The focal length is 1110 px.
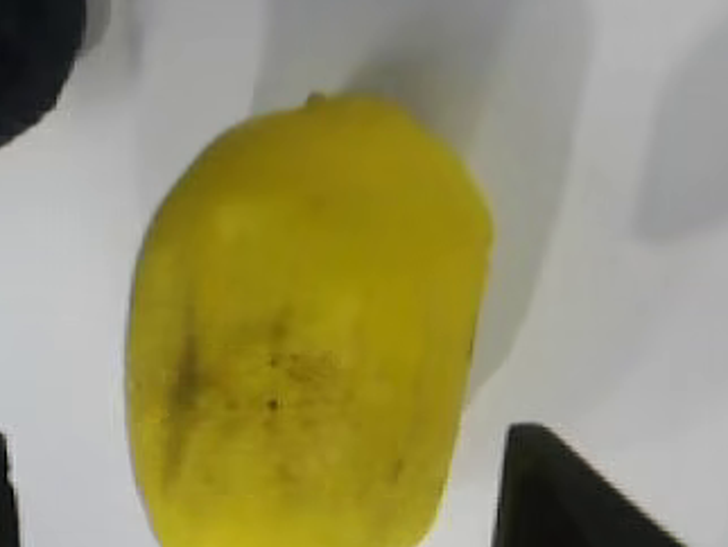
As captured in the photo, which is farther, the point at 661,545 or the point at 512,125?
the point at 512,125

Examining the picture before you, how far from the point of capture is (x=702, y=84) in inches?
6.24

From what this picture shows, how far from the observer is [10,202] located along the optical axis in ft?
0.638

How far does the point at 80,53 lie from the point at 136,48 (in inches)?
0.42

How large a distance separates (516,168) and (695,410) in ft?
0.148

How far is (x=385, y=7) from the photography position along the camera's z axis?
6.58 inches

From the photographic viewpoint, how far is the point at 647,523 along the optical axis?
0.324ft

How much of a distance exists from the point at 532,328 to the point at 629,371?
1.6cm

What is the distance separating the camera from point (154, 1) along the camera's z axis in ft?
0.577

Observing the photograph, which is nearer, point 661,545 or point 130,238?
point 661,545

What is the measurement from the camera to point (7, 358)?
0.204 meters

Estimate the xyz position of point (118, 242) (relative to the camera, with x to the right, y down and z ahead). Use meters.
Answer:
(-0.043, -0.005, 0.191)

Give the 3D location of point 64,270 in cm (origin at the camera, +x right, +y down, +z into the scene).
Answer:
(-5.4, -0.1, 19.5)

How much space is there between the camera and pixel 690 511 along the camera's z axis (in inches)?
7.00

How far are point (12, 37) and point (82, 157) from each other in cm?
2.4

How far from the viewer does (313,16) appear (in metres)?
0.170

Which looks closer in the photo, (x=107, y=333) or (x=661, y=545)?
(x=661, y=545)
